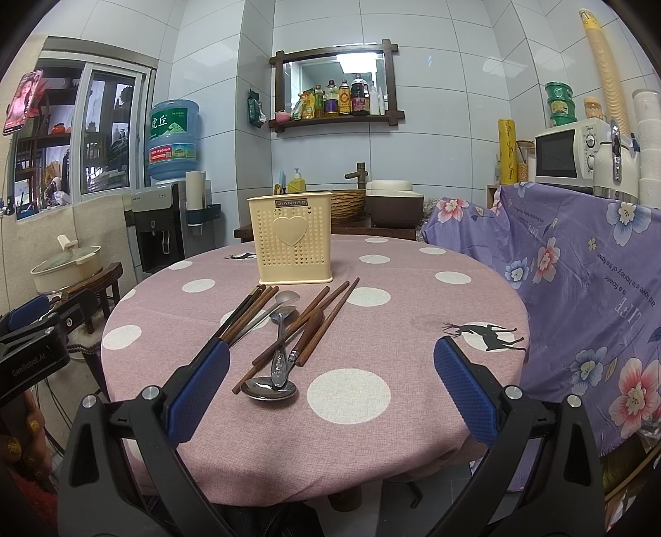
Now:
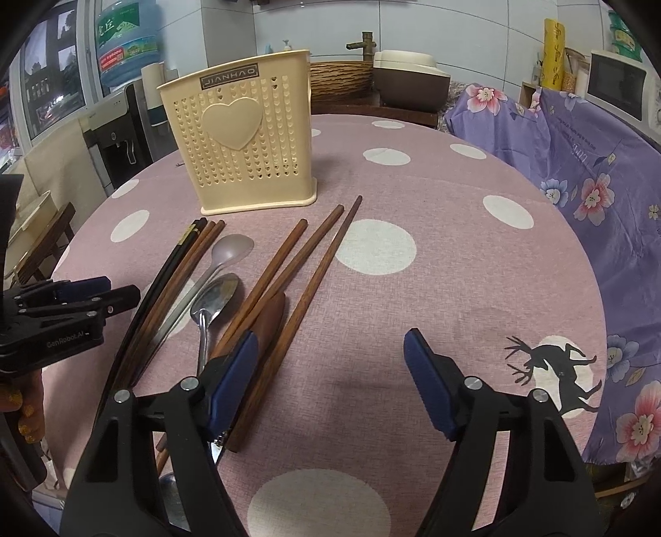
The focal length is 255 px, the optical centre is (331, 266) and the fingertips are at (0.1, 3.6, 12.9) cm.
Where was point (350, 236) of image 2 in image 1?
[353, 293]
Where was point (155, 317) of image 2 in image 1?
[241, 323]
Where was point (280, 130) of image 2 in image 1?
[315, 237]
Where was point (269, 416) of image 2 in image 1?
[318, 352]
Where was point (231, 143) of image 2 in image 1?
[288, 241]
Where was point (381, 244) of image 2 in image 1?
[370, 296]
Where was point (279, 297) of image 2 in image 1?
[319, 313]
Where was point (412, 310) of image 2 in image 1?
[388, 317]
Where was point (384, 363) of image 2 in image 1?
[374, 333]
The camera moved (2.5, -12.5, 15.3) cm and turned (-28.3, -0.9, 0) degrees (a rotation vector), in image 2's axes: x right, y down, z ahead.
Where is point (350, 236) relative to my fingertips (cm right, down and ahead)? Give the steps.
In image 1: (353, 293)
Lens distortion: small
Corrected for the turn = (353, 293) rotated by (28.3, 0.9, 0) degrees = (359, 162)
Parallax in y = 162 − 236 = -74 px
Pixels from centre = 162 − 266 = -104 px
Depth = (focal length × move down − pixels from centre × move ahead) ÷ parallax = (255 × (-12.5) − (-104) × 15.3) ÷ (-74) = (-3187.5 − (-1591.2)) ÷ (-74) = -1596.3 ÷ (-74) = 21.6 cm
Right of the camera = (x − centre x) × depth ÷ focal length = (350 − 331) × 21.6 ÷ 255 = 1.6 cm
Down from the camera = (y − centre y) × depth ÷ focal length = (236 − 266) × 21.6 ÷ 255 = -2.5 cm
From the fingertips = (right, down, depth) − fingertips = (1.6, -2.5, 21.6) − (0.1, 3.6, 12.9) = (1.5, -6.1, 8.7) cm
Between the fingers? no
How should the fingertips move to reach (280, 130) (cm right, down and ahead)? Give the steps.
In image 1: (315, 237)
Lens distortion: too large to triangulate
Estimated depth ≈ 19.8 cm
Right of the camera ≈ -4.5 cm
Down from the camera ≈ -12.0 cm
From the fingertips = (right, down, depth) − fingertips = (-4.5, -12.0, 19.8) − (0.1, 3.6, 12.9) = (-4.6, -15.6, 6.9) cm
Between the fingers? no
